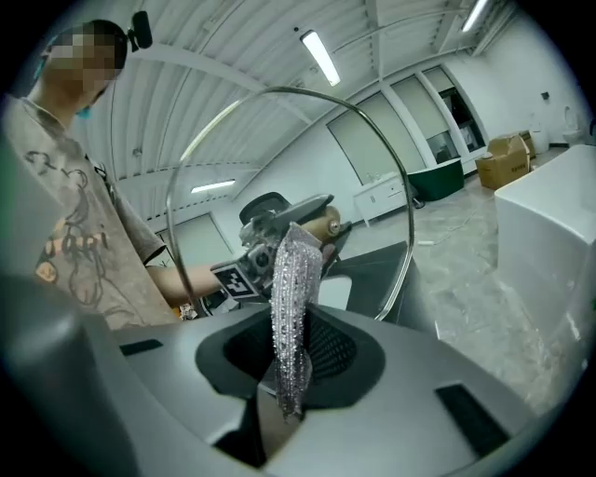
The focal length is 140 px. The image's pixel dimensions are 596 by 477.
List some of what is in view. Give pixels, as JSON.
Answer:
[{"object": "silvery mesh scrubber", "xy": [291, 303]}]

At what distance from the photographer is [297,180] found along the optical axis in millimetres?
3548

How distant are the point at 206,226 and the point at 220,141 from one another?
291.1 centimetres

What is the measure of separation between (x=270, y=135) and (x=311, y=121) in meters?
0.978

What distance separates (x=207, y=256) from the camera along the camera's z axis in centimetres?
395.7

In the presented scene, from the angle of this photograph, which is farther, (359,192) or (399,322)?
(359,192)

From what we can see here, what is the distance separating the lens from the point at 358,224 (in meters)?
3.285

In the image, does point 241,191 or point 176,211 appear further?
point 241,191

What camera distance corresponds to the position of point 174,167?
1912mm

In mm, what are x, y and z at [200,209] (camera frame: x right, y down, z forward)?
(-3048, -826, 3954)

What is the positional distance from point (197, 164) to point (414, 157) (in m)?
4.511

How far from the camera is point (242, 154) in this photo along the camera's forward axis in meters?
2.905

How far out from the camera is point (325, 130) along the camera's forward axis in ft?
9.226

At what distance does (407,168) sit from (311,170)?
2.224m

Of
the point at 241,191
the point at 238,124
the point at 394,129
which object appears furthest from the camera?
the point at 241,191

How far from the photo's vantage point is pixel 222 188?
399.6 cm

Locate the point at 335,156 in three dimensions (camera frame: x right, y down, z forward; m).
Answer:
(0.908, -1.808, 2.956)

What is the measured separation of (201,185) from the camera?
257.5cm
